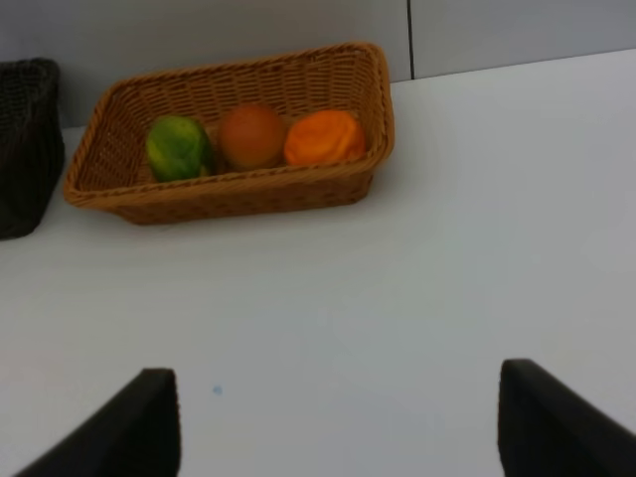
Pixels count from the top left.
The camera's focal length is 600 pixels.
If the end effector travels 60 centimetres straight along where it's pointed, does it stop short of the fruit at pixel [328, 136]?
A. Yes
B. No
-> B. No
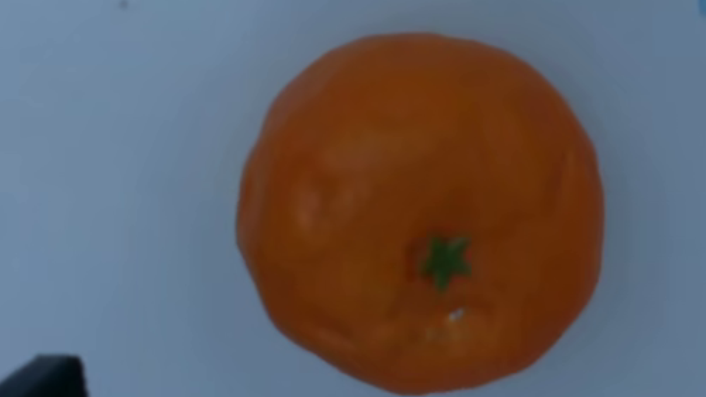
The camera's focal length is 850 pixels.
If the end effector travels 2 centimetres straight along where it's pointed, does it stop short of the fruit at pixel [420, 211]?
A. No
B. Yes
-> B. Yes
